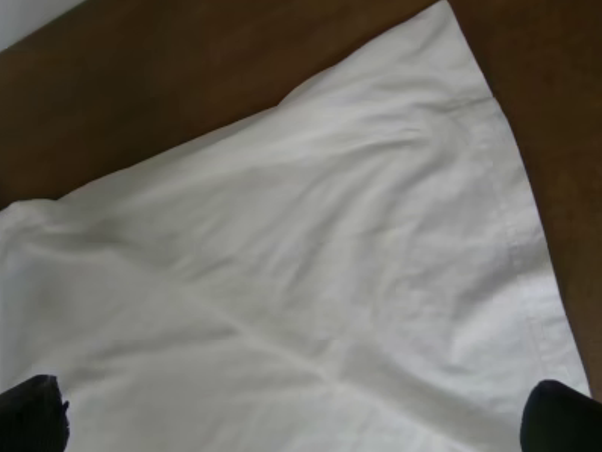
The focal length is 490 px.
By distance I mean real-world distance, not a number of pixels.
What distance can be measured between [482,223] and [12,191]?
15.94 inches

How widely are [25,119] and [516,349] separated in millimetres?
441

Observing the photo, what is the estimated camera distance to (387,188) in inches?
12.35

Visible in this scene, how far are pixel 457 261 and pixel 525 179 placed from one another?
2.40 inches

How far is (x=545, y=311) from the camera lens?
0.910 ft

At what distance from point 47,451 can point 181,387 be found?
0.972ft

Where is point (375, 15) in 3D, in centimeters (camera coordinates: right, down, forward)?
(4.8, -13.6, 31.9)

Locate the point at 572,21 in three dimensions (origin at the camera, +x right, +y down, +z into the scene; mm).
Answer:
(152, -114, 275)

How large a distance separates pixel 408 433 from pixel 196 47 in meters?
0.308

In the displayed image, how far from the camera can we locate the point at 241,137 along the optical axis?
35.1 centimetres

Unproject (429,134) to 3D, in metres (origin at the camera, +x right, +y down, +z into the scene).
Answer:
(0.079, -0.056, 0.304)

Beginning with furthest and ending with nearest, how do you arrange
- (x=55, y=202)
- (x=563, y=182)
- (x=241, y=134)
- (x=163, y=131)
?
(x=55, y=202) > (x=163, y=131) > (x=241, y=134) > (x=563, y=182)

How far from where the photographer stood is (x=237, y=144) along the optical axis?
1.157 feet

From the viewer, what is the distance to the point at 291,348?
1.103ft

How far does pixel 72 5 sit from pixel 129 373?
0.317m

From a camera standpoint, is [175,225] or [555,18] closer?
[555,18]

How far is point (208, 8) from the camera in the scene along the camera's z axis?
36.8 cm

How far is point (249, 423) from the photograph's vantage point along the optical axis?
1.140ft

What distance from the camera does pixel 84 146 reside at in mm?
414

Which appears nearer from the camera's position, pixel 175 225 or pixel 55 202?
pixel 175 225

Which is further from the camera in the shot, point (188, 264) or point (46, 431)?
point (188, 264)

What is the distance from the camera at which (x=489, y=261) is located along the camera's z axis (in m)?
0.289

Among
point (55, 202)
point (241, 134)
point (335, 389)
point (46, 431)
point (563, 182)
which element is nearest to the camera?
point (46, 431)
